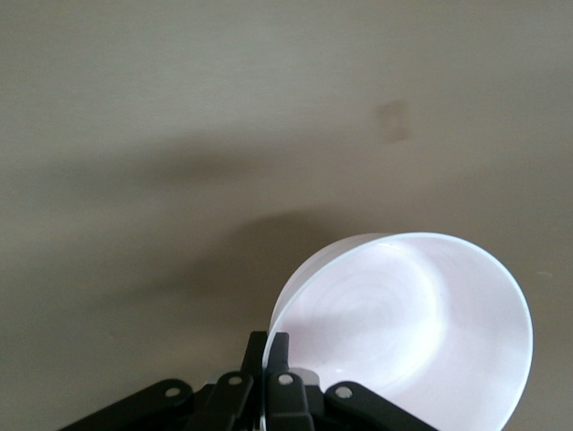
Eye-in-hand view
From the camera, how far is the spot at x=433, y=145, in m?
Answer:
0.269
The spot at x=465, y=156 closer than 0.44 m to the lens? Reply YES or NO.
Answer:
YES
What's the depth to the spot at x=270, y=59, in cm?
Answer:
23.2
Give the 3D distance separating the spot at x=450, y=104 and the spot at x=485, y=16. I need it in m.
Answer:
0.064
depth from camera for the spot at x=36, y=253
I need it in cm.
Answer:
23.7
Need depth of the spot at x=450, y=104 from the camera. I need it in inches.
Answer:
10.4
